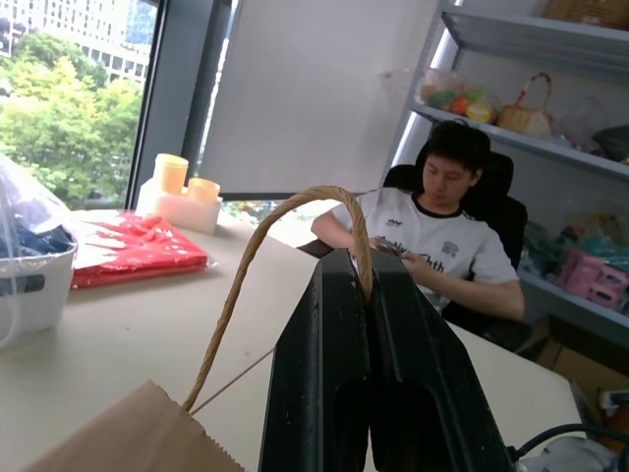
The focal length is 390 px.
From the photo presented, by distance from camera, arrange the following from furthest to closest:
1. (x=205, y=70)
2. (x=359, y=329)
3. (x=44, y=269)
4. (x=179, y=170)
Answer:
(x=205, y=70)
(x=179, y=170)
(x=44, y=269)
(x=359, y=329)

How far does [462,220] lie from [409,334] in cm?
114.9

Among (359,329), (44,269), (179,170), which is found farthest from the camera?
(179,170)

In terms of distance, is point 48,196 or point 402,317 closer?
point 402,317

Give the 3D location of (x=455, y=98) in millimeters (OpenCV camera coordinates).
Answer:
(551, -542, 1521)

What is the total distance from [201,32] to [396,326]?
1.080 m

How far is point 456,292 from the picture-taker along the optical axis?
101.1 cm

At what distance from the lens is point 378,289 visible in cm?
7.3

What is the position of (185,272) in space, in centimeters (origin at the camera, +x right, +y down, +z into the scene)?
(-18.8, 5.3, 56.0)

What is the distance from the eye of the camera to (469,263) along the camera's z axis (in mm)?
1103

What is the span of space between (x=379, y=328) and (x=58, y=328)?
413 millimetres

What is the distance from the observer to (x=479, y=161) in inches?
41.35

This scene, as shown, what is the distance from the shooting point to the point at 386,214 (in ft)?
3.873

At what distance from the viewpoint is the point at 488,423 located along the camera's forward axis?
5.7 centimetres

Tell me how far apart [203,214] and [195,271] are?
17.1cm

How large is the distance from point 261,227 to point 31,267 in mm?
321

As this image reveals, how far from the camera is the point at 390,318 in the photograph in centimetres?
6.6

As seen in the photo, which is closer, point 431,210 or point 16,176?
point 16,176

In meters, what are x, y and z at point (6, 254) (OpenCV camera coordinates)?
(-0.269, 0.016, 0.332)

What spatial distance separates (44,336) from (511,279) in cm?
106.1

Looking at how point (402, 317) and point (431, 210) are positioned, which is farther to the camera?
point (431, 210)

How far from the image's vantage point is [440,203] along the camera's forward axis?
1.117m

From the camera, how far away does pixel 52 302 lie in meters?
0.361
